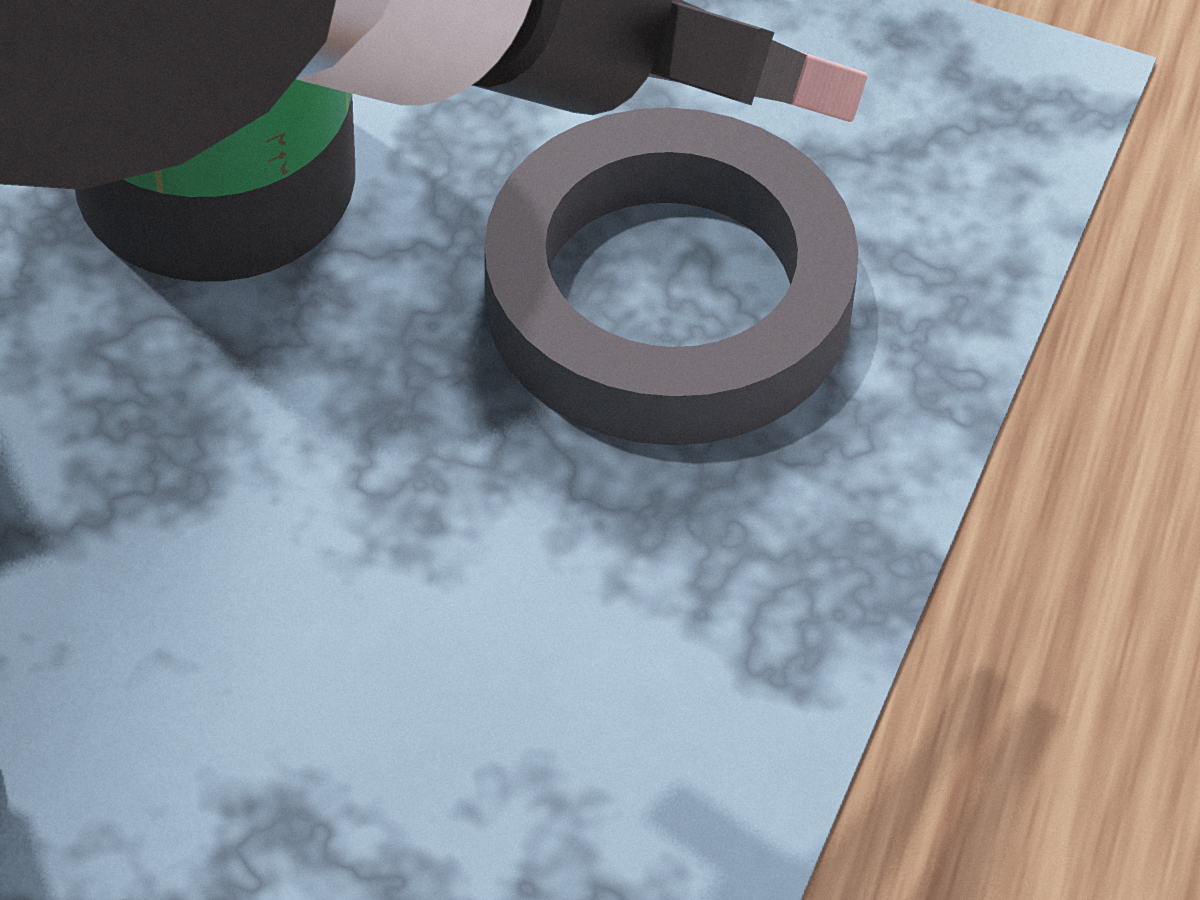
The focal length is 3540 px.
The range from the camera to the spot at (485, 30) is 0.730 metres.
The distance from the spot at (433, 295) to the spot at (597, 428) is 0.072 metres.
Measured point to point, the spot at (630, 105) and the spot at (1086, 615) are 0.232 metres apart.
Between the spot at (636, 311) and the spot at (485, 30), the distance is 0.355 metres.
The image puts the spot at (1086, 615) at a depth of 1.022 metres.
